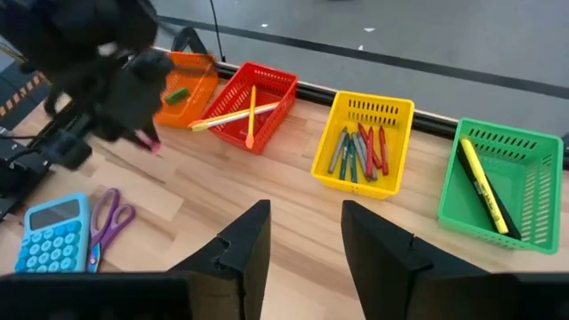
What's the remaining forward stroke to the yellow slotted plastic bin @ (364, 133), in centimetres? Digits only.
35.0

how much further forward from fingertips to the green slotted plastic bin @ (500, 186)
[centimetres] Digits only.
25.4

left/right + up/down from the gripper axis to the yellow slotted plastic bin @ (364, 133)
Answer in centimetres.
12.1 right, 6.5 down

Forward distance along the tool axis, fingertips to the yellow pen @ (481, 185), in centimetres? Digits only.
23.6

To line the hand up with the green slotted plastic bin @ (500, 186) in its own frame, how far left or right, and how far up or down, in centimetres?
28.4 right, 11.1 down

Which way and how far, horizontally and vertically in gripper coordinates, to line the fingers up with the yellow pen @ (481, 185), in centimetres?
24.4 right, 10.2 down

